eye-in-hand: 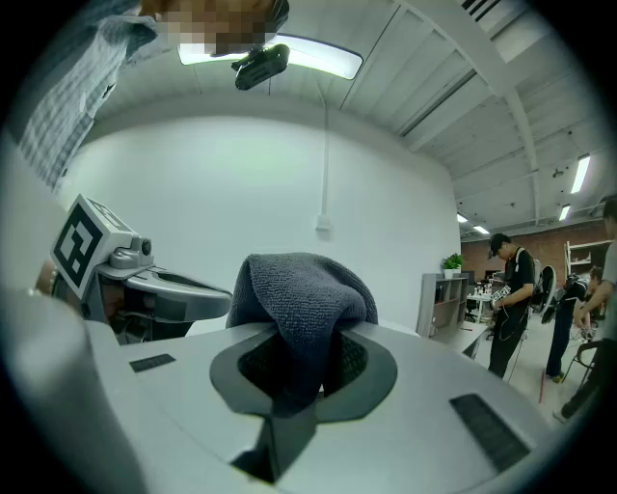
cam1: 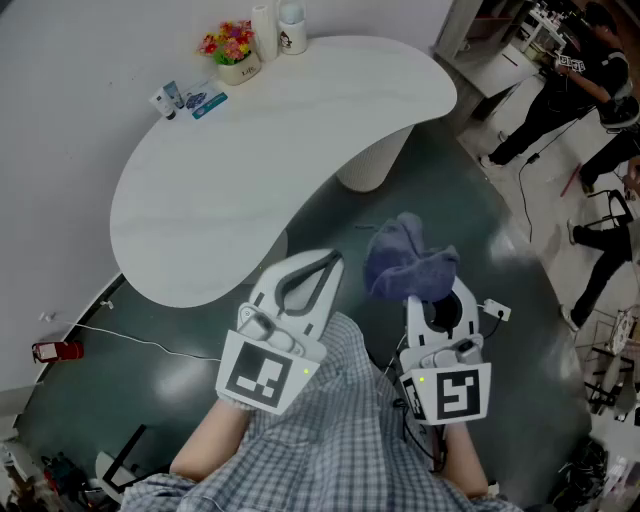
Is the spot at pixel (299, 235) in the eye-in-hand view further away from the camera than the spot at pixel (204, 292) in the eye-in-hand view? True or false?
true
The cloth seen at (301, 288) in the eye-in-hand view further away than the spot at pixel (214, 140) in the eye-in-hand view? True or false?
false
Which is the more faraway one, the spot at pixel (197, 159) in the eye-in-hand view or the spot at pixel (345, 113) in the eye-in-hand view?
the spot at pixel (345, 113) in the eye-in-hand view
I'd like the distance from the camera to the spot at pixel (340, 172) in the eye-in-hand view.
104.7 centimeters
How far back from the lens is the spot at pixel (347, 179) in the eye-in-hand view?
105.4 centimeters
